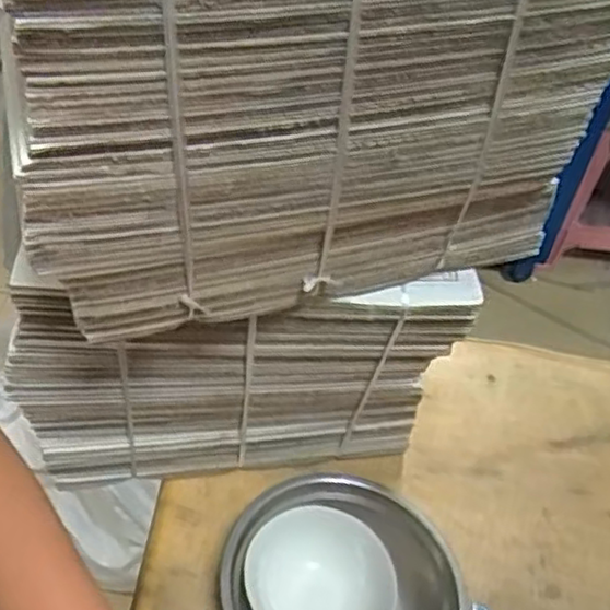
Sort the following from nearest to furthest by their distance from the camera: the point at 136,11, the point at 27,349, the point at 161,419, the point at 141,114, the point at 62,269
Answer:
the point at 136,11, the point at 141,114, the point at 62,269, the point at 27,349, the point at 161,419

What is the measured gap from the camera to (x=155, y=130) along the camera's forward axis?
1.338ft

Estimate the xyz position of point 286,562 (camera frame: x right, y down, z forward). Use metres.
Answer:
(-0.021, 0.253, 0.736)

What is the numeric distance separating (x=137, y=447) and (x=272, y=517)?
0.151 metres

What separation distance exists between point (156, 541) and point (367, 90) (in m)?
0.508

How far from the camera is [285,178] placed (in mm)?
465

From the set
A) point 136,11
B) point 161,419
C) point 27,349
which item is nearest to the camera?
point 136,11

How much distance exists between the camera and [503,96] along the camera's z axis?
0.487 m

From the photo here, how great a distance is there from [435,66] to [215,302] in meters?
0.222

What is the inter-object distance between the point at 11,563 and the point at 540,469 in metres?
0.637

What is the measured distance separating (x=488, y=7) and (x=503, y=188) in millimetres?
147

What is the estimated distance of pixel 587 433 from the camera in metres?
0.890

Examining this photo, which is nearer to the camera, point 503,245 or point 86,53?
point 86,53

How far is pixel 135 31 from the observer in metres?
0.365

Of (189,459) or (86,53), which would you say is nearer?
(86,53)

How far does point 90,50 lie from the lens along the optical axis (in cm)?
36.5

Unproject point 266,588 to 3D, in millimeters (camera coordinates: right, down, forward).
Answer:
(-41, 281, 740)

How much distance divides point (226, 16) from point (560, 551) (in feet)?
2.118

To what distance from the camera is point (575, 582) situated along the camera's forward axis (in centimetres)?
76.7

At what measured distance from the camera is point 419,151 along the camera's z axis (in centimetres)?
48.9

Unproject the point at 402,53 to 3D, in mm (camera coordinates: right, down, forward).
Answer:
(57, -150, 432)

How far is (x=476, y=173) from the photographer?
522 millimetres

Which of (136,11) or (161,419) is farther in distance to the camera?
(161,419)
